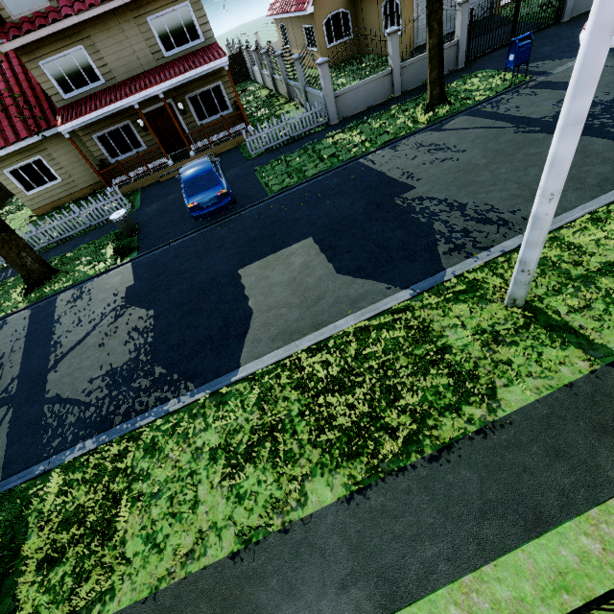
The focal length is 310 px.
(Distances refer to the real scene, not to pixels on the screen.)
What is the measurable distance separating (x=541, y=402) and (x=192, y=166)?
1239cm

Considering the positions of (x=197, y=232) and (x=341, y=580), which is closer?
(x=341, y=580)

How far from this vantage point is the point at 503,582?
11.1 ft

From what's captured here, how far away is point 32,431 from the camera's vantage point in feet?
22.9

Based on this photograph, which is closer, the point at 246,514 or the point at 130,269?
the point at 246,514

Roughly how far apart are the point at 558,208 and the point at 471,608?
25.6 feet

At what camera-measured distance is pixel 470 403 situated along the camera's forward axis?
472 cm

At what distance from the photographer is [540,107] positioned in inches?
408

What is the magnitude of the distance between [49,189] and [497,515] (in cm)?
2286

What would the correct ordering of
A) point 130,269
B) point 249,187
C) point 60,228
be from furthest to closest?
point 60,228 → point 249,187 → point 130,269

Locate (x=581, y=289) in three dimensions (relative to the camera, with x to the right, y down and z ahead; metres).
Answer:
(4.92, -0.32, 5.50)

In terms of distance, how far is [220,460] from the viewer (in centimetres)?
525

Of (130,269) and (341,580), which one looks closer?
(341,580)

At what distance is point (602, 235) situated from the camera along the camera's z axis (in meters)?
6.15

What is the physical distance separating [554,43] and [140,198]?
65.8 feet

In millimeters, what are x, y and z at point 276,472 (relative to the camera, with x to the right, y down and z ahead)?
(-477, 2611, 4844)

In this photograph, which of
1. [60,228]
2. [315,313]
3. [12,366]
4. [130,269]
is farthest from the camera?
[60,228]

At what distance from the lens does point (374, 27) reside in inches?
757

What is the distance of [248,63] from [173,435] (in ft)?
97.4

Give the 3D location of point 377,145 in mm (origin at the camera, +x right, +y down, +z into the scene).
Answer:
(2738, -6278, 11922)

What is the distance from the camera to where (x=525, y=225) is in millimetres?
7020

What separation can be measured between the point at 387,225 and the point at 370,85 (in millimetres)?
9733

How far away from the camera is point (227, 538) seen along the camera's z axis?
4.41 metres
